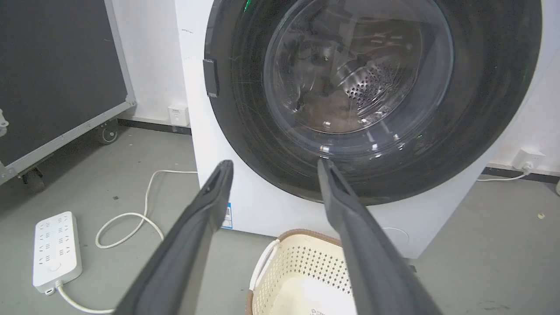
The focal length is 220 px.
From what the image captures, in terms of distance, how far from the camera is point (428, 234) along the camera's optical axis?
52.5 centimetres

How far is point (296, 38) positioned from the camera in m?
0.37

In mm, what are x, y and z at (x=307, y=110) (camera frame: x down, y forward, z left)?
(-87, 446, -61)

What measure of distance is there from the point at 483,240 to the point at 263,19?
37.05 inches

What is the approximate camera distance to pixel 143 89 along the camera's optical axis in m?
1.06

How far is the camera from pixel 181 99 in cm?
104.9

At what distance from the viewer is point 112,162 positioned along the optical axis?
923 mm

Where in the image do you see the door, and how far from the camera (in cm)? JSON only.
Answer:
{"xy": [245, 131], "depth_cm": 41.3}

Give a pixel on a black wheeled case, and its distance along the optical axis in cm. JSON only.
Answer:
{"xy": [57, 73], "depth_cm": 69.9}

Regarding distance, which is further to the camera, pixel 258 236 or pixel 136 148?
pixel 136 148

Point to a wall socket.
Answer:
(527, 158)

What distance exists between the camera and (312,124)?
45.8 cm

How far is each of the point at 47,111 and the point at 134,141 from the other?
401 mm

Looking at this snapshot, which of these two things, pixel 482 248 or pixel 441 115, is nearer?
pixel 441 115

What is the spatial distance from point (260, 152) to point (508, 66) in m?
0.41

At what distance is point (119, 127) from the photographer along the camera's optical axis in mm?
1185

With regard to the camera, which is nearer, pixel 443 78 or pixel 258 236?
pixel 443 78

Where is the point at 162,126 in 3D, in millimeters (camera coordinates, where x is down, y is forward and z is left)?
(-143, 1158, 629)

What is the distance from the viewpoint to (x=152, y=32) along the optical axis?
90.3 centimetres

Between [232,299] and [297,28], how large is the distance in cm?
59.6
